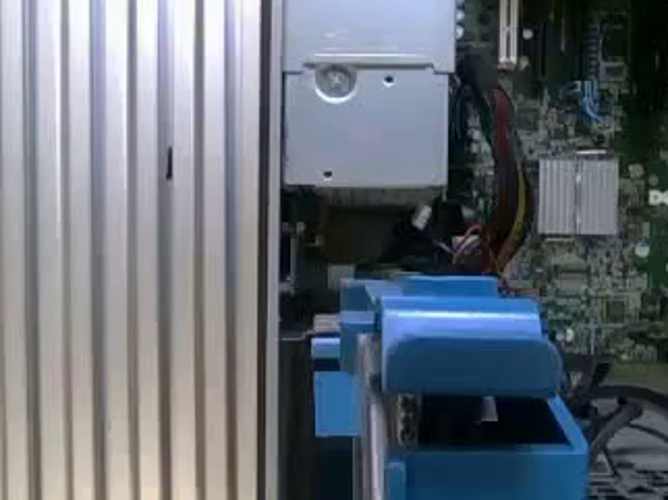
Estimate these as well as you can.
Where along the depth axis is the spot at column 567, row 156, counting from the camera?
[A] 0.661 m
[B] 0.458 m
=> B
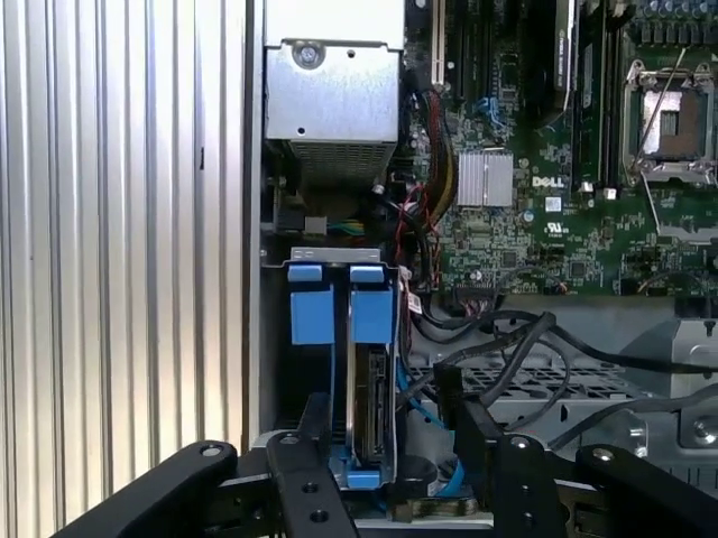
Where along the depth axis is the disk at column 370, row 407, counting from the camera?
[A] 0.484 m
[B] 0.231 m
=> B
